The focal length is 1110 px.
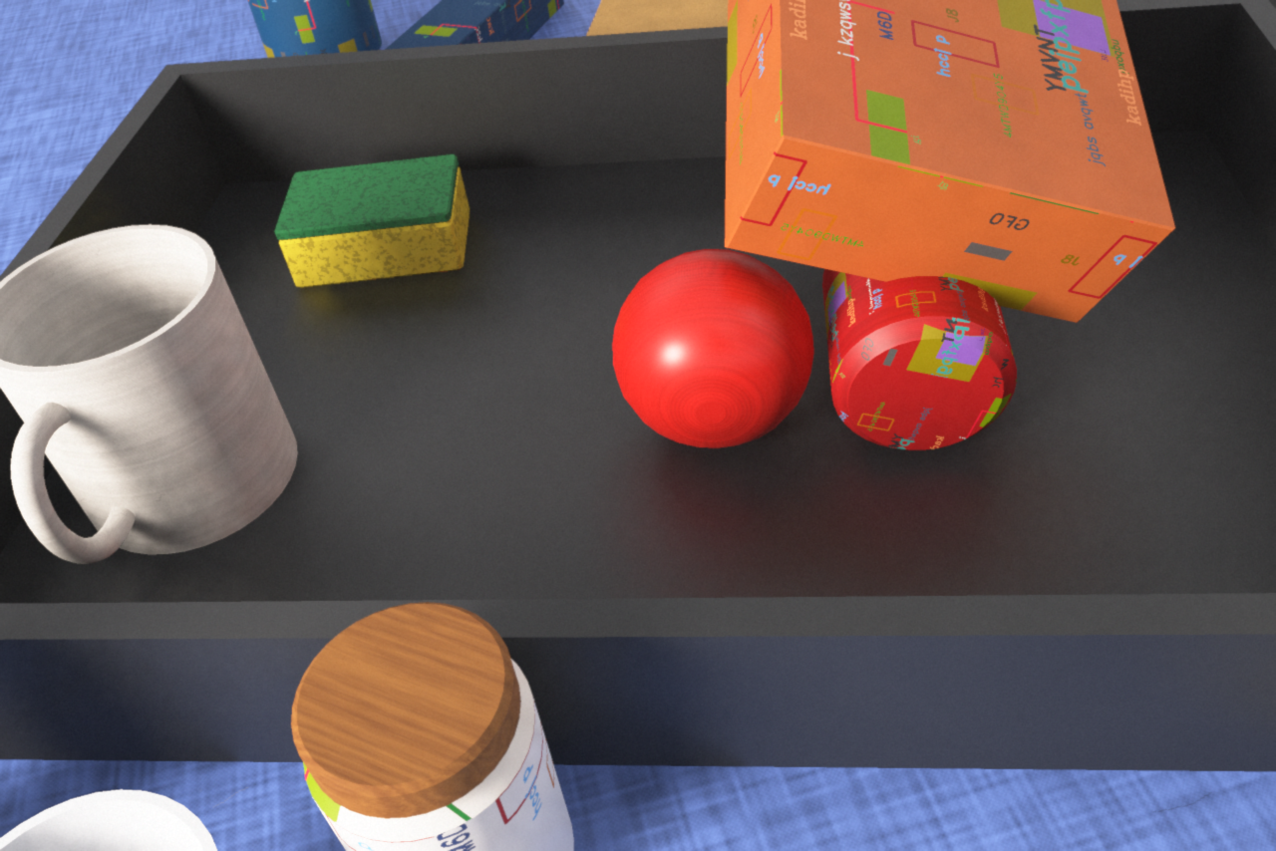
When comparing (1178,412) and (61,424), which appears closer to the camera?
(61,424)

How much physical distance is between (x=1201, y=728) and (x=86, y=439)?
0.398m

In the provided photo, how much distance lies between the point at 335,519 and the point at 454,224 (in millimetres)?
182

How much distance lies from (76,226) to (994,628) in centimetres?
45.7

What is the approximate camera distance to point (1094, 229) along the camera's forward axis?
15.99 inches

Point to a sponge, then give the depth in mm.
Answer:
(375,221), 567 mm

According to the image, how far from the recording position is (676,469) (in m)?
0.471

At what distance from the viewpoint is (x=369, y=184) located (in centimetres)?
59.3

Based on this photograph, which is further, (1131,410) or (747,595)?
(1131,410)

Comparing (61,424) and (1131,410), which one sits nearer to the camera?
(61,424)

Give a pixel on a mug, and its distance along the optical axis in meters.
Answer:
(146, 408), 0.416 meters

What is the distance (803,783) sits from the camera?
1.203 feet

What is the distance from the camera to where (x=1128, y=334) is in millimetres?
503

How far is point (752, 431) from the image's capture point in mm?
446

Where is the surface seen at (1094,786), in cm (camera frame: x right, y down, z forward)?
(14.6, 11.6, 35.6)

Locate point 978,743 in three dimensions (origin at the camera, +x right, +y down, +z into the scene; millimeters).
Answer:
(108, 101, 353)

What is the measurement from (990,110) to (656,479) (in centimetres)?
19.4

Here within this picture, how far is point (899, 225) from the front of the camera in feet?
1.344

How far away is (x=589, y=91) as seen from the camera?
0.624 m
